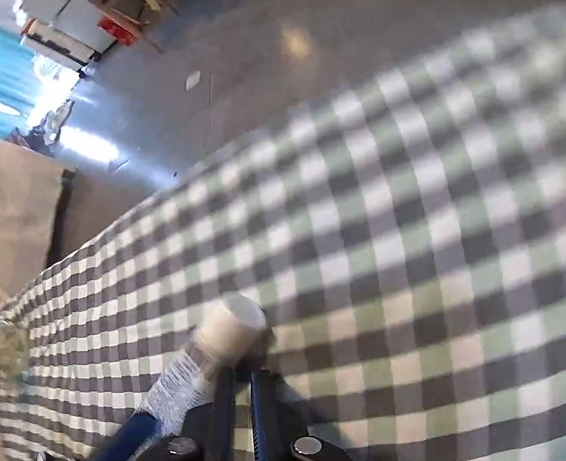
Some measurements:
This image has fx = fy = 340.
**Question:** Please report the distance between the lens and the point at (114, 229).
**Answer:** 18.3 cm

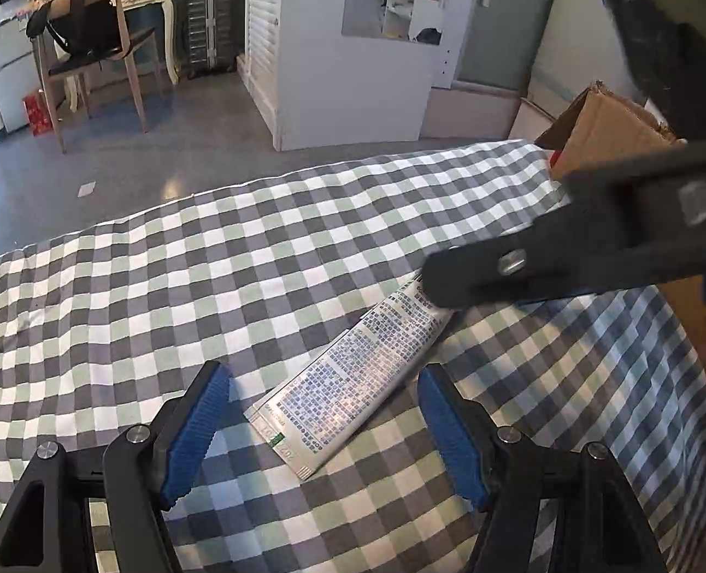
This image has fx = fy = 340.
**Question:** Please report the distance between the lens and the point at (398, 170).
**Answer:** 19.7 cm

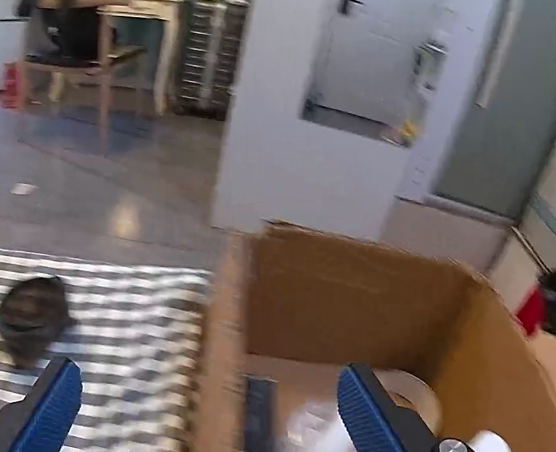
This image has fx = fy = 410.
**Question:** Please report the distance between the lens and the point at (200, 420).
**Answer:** 23.5 cm

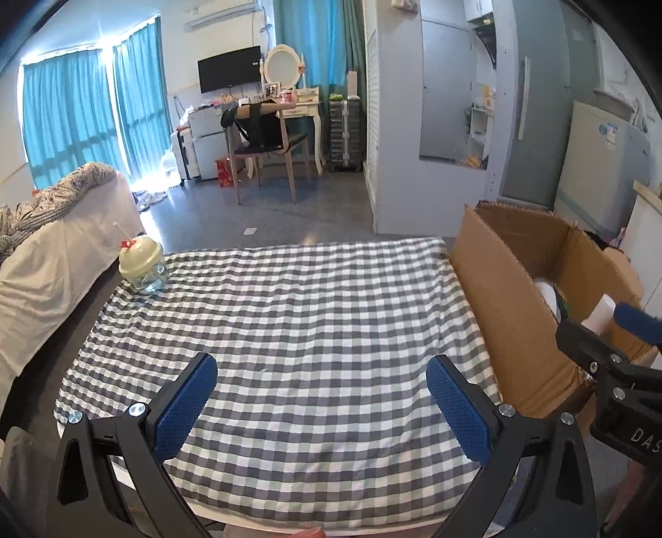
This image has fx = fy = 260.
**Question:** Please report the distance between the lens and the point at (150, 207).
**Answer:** 210.5 cm

